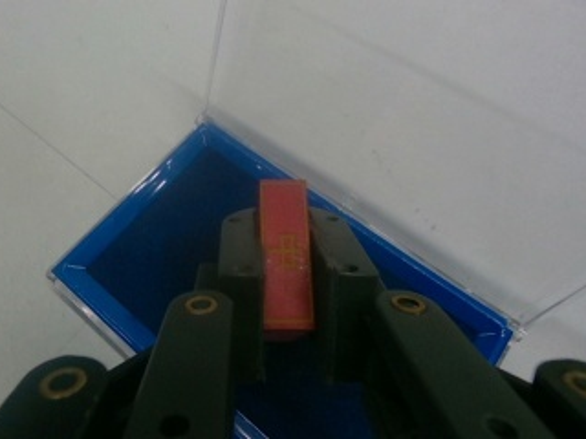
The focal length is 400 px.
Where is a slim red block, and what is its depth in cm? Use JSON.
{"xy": [284, 214], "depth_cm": 9.5}
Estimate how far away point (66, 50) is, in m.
0.20
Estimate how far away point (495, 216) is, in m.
0.16
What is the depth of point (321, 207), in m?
0.14
